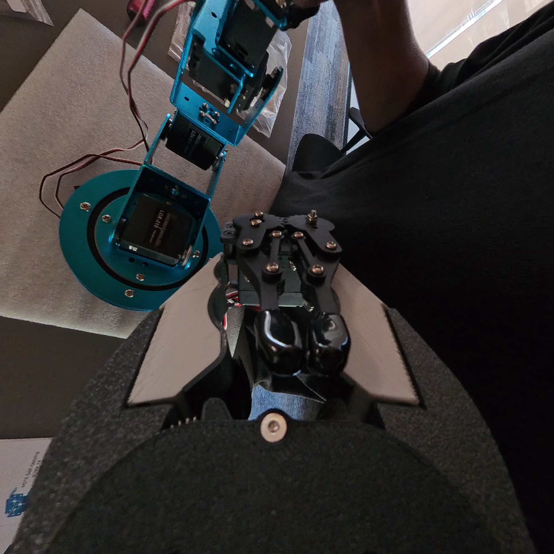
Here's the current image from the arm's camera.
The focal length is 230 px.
distance from camera to pixel 374,421? around 62 mm
Distance of pixel 325,63 from the lens? around 2240 mm
What is the direct line distance between pixel 343,137 and pixel 374,421? around 2669 mm
